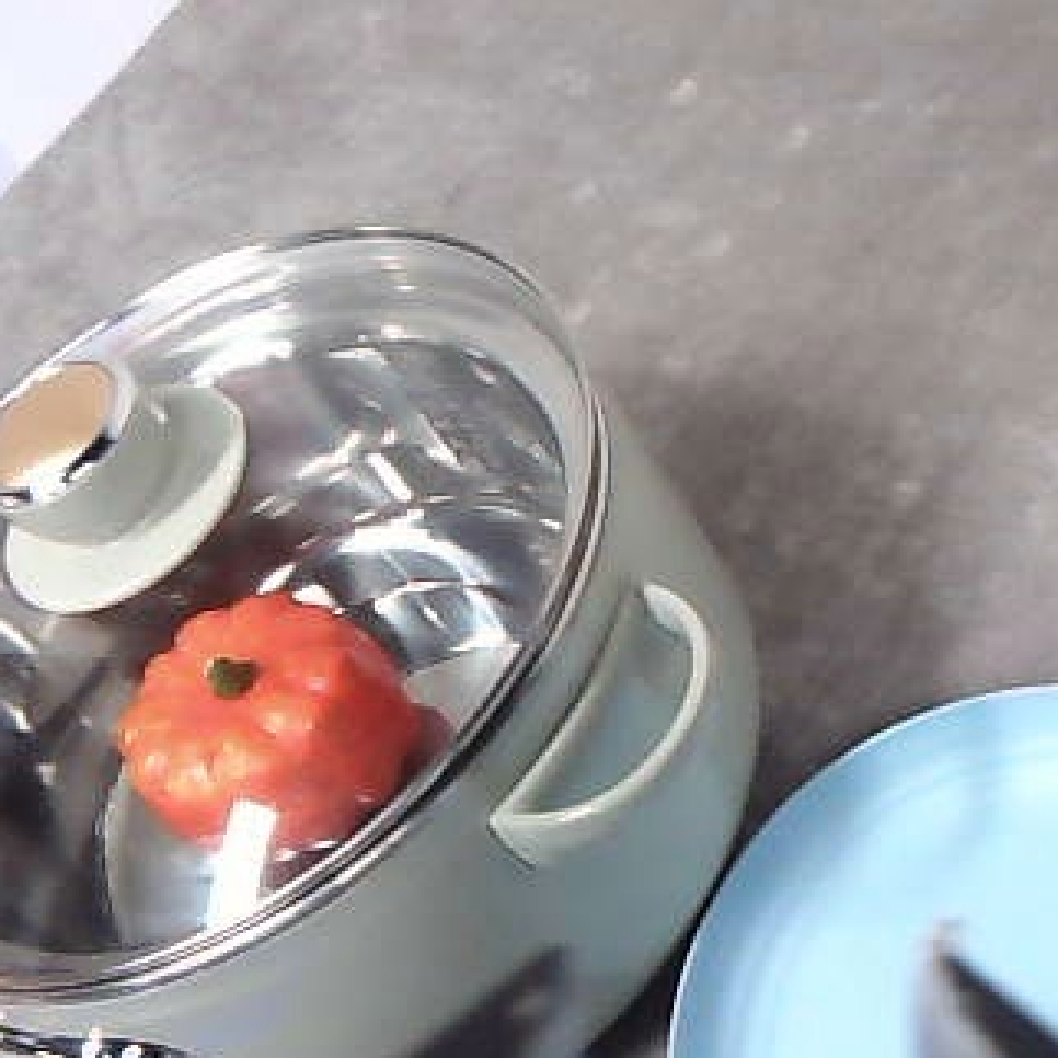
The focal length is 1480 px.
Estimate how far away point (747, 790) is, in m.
0.435
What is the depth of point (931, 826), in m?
0.433
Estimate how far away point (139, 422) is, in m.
0.355
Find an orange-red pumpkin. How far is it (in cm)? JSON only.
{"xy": [274, 714], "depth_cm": 40.4}
